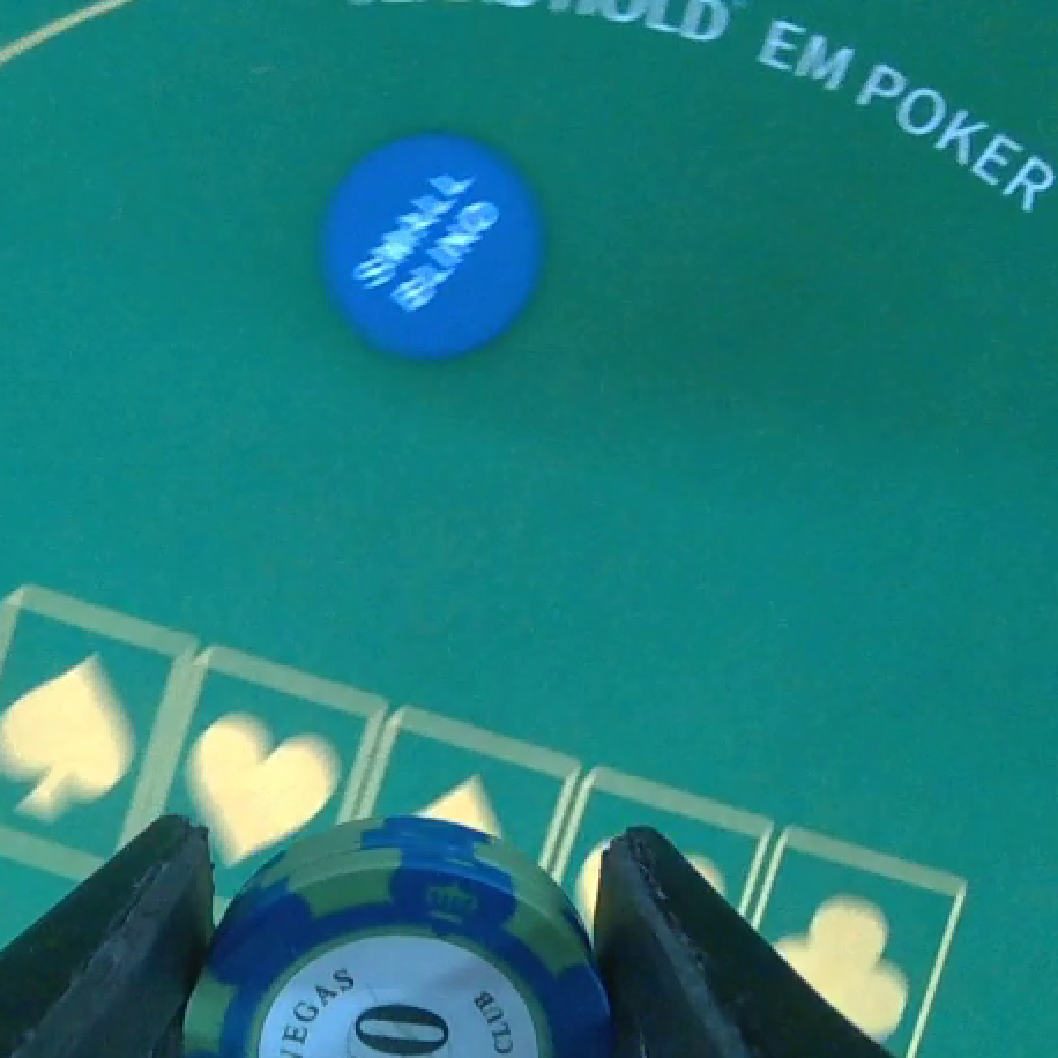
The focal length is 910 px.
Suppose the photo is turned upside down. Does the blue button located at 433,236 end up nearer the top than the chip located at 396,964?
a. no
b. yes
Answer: a
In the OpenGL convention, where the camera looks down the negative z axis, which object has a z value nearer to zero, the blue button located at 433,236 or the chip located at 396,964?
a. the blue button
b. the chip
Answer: b
